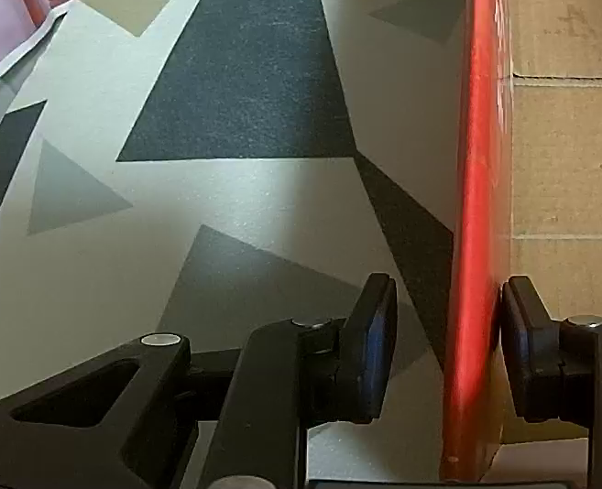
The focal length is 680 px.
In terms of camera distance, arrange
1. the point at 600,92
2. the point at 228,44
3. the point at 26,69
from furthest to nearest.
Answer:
the point at 26,69, the point at 228,44, the point at 600,92

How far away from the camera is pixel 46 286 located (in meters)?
0.30

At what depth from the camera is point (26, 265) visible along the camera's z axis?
0.996ft

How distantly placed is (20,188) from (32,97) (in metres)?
0.06

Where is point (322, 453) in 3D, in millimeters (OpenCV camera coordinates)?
(5, 73, 230)

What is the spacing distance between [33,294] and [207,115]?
0.12 m

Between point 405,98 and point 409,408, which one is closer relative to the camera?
point 409,408

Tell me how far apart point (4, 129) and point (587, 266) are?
0.996ft

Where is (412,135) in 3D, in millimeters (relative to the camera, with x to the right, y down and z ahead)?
(48, -47, 289)

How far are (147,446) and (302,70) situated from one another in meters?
0.26

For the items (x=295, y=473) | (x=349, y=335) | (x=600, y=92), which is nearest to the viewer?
(x=295, y=473)

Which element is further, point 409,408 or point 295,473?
point 409,408

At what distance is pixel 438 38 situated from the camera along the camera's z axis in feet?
1.03

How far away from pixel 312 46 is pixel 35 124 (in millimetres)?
157

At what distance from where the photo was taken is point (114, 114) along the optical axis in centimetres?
33.7

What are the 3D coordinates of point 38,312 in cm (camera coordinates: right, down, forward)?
(-11.8, 3.3, 29.0)

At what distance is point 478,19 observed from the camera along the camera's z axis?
138mm

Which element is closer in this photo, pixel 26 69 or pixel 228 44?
pixel 228 44

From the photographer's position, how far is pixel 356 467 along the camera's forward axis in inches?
8.82

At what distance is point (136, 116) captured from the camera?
0.33 metres

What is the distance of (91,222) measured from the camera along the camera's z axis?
30.7cm

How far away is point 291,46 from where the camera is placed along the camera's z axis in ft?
1.09

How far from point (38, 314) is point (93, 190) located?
0.213 feet
